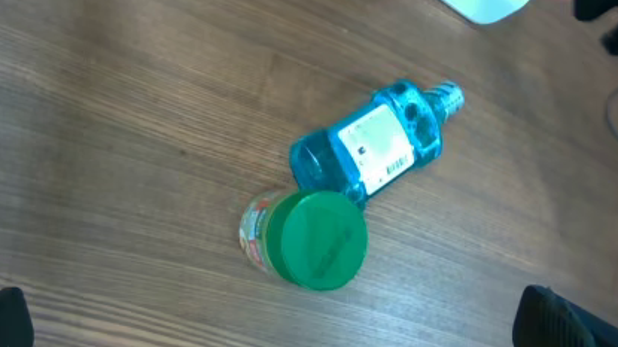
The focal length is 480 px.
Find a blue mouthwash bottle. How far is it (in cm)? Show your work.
Pixel: (355, 155)
Endpoints: (362, 108), (402, 173)
Size in pixels = √((402 − 362)² + (173 − 108)²) = 76 px
Physical size ≈ 6.4 cm
Depth = focal length × physical size / size in pixels = 480 × 6.4 / 76 = 40.4 cm
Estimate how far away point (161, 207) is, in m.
0.360
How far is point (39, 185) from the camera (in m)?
0.329
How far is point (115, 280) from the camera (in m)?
0.343
